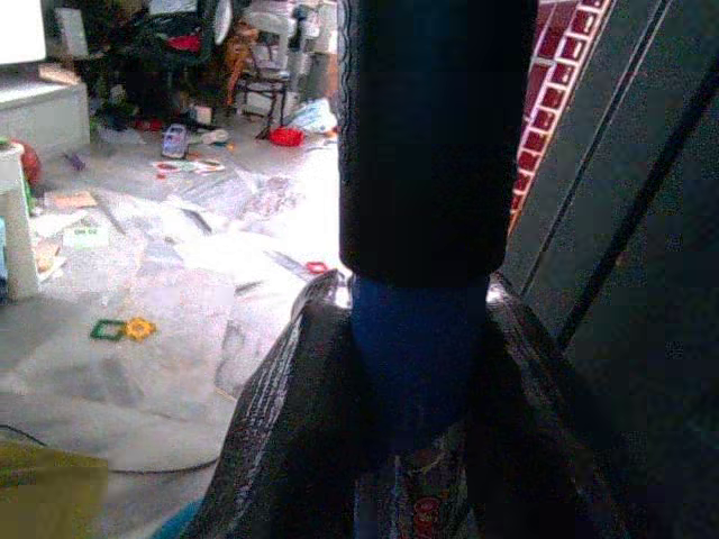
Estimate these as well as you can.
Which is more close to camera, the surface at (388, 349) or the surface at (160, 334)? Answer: The surface at (388, 349) is in front.
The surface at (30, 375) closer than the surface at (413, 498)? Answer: No.
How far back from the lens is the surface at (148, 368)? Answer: Its depth is about 104.4 cm.
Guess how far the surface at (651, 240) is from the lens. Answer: About 35.6 cm.
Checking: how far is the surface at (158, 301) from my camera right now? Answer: Its depth is about 125.2 cm.
